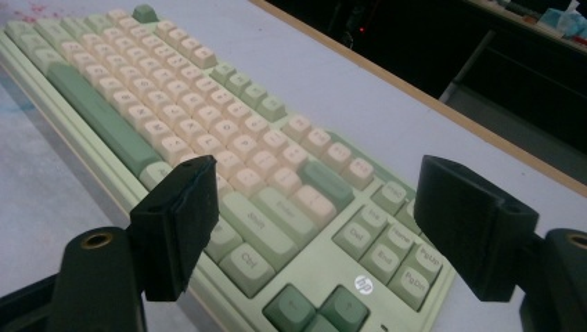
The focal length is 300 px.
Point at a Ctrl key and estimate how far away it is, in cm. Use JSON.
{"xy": [245, 266], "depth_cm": 14.2}
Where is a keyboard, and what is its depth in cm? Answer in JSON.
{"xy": [320, 262], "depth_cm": 16.0}
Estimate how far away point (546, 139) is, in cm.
136.8
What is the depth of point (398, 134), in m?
0.332
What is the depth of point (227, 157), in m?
0.189
